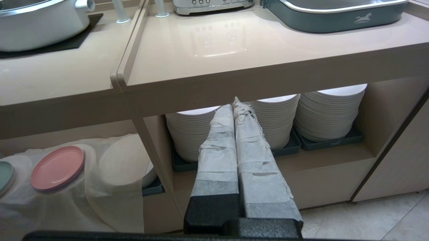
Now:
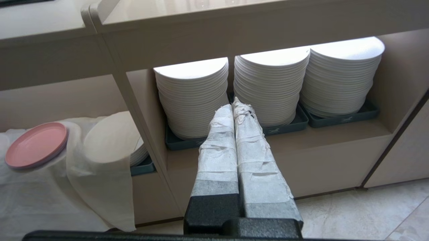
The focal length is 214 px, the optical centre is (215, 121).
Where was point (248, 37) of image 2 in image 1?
[247, 91]
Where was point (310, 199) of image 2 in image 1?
[304, 212]
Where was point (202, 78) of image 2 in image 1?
[207, 113]
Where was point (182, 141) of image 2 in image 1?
[188, 164]
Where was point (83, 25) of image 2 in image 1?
[111, 87]
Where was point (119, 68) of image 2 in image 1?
[138, 115]
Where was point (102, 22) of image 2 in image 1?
[127, 84]
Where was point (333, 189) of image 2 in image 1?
[325, 203]
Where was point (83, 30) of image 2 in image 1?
[110, 91]
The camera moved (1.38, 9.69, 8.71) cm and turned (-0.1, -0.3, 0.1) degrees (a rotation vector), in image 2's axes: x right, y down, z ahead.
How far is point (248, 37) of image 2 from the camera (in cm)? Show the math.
Match in image 1: (247, 91)
Lens distortion: small
With the camera's turn undone = (247, 91) rotated by (0.1, 0.3, -0.1) degrees = (248, 91)
Shift in y = 91 - 37 = 54 px
Pixels from centre = 91 - 121 = -30 px
Depth = (focal length · move down - pixels from centre · move ahead) / shift = (214 · 9.69 - (-30) · 8.71) / 54 = (2073.66 - (-261.3)) / 54 = 2334.96 / 54 = 43.2 cm
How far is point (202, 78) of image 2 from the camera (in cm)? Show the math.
Match in image 1: (207, 113)
Lens distortion: small
With the camera's turn undone = (207, 113) rotated by (0.1, 0.3, -0.1) degrees = (208, 113)
Shift in y = 113 - 78 = 35 px
Pixels from centre = 113 - 121 = -8 px
Depth = (focal length · move down - pixels from centre · move ahead) / shift = (214 · 9.69 - (-8) · 8.71) / 35 = (2073.66 - (-69.68)) / 35 = 2143.34 / 35 = 61.2 cm
